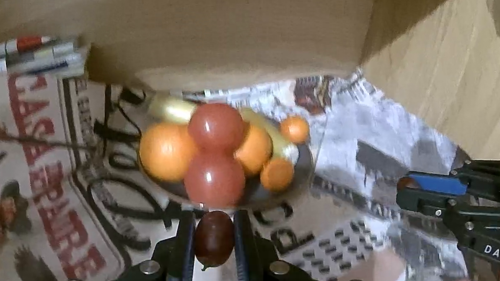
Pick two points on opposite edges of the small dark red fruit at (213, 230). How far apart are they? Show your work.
Actual size ~ 2.7 cm
Edge pixels: (213, 211), (215, 267)
Apparent size = sqrt((215 - 213)**2 + (267 - 211)**2) = 56 px
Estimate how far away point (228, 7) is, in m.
0.318
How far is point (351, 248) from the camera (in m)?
0.206
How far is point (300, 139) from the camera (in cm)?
28.7
